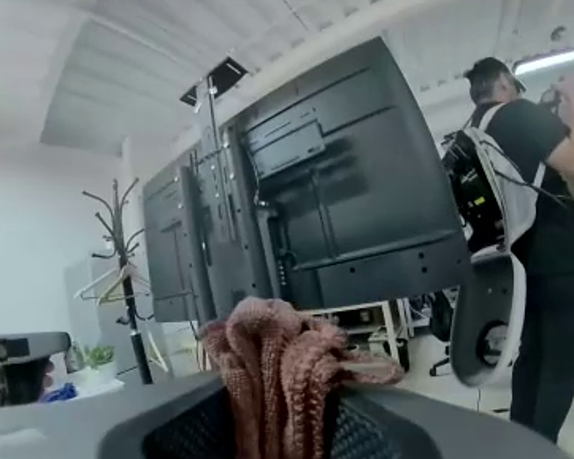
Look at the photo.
**Find a bunched reddish-brown cloth and give the pixel. Not visible? Then just say "null".**
column 279, row 383

**How far away from the viewer does pixel column 165, row 262 sit? Tell me briefly.**
Close to 92.4cm.

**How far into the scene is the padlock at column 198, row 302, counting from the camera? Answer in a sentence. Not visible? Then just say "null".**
null

